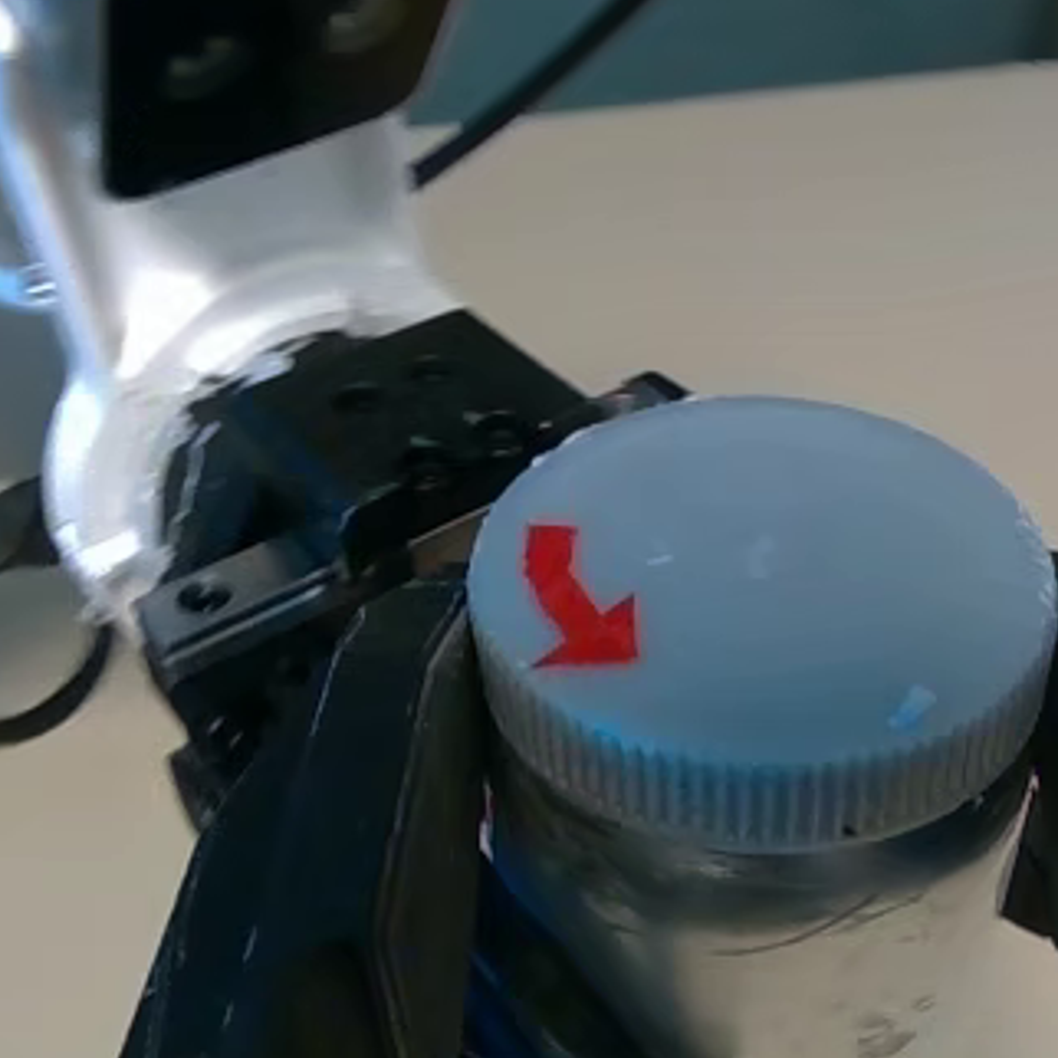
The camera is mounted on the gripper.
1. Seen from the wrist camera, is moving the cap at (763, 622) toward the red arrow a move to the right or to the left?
left
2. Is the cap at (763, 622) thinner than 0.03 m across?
no
